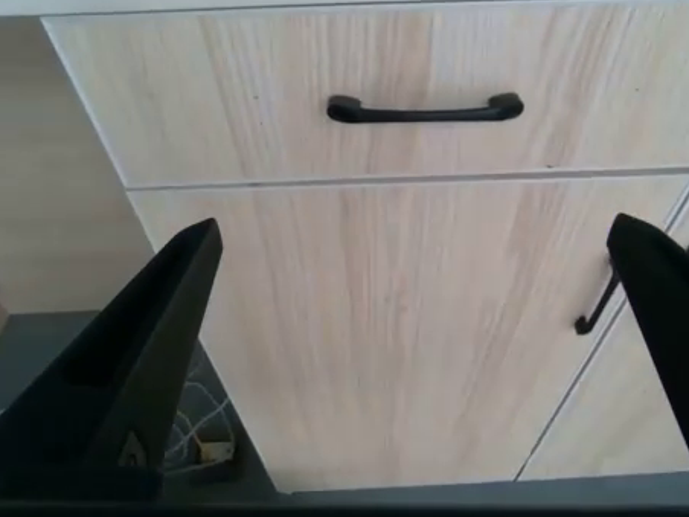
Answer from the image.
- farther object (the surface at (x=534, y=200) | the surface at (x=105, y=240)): The surface at (x=105, y=240).
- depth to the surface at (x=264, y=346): 59.4 cm.
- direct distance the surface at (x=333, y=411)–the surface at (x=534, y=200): 45.8 cm.
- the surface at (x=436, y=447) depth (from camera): 89.0 cm.
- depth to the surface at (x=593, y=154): 39.4 cm.
